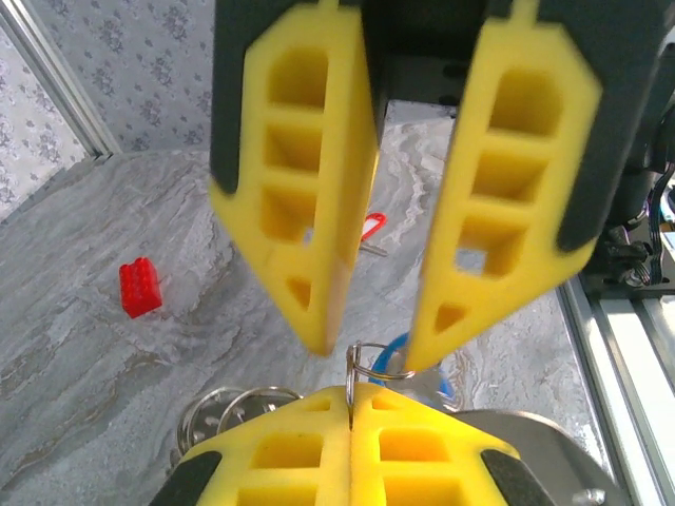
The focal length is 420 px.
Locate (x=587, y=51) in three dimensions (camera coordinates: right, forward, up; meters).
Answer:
(0.037, 0.062, 0.031)

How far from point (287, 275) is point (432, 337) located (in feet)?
0.10

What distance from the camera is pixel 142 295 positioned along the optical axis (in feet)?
1.31

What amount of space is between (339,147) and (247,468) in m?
0.05

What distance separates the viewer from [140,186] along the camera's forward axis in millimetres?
604

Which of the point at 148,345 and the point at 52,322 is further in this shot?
the point at 52,322

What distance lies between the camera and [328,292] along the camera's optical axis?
7.8cm

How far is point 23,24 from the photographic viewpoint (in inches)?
25.15

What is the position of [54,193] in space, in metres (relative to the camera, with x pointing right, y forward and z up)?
(-0.453, 0.644, 0.095)

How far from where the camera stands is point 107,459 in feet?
0.99

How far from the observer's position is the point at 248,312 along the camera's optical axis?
383mm

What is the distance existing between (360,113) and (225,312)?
1.108 ft

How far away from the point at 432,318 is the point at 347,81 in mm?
44

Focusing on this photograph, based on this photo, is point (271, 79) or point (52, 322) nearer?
point (271, 79)

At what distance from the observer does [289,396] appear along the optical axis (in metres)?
0.31

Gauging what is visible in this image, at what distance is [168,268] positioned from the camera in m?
0.45
